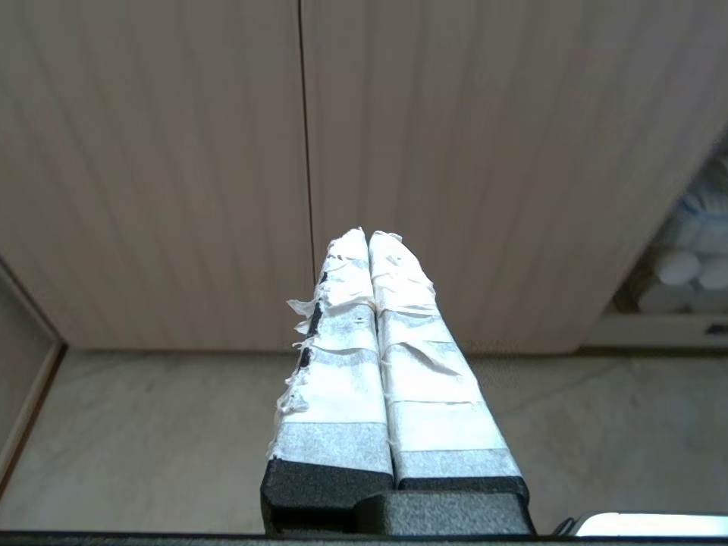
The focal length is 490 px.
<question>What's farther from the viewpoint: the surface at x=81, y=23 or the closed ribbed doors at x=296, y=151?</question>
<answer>the closed ribbed doors at x=296, y=151</answer>
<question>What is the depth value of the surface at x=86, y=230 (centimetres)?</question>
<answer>about 59.1 centimetres</answer>
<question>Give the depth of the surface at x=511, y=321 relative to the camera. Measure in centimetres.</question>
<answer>about 75.6 centimetres</answer>
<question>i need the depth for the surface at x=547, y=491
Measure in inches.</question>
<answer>about 28.9 inches</answer>
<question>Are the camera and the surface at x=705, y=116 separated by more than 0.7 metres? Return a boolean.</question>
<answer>false</answer>
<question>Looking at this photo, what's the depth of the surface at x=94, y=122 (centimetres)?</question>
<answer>about 47.8 centimetres</answer>
